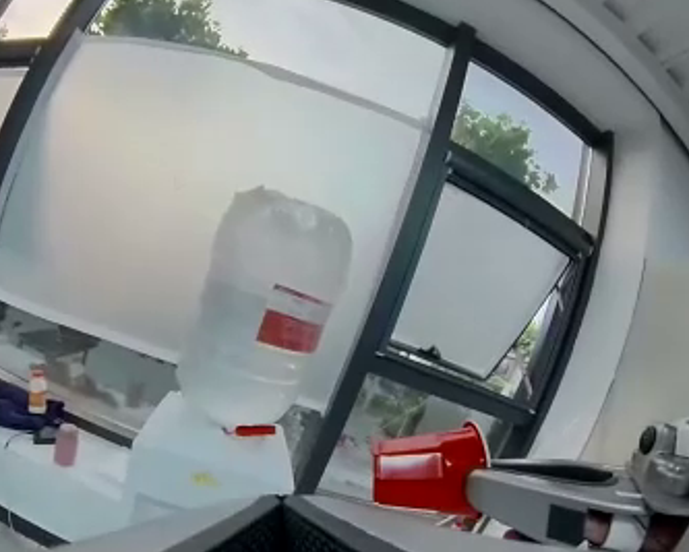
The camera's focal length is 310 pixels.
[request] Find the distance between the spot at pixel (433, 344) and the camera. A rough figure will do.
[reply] approximately 1.35 metres
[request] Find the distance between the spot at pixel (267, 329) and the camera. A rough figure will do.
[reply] approximately 0.48 metres
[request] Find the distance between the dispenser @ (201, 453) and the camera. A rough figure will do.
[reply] approximately 0.42 metres
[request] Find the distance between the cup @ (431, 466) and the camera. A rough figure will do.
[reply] approximately 0.18 metres
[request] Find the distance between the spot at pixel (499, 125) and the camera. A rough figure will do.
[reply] approximately 1.43 metres
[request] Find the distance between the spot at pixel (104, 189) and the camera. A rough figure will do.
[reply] approximately 1.02 metres
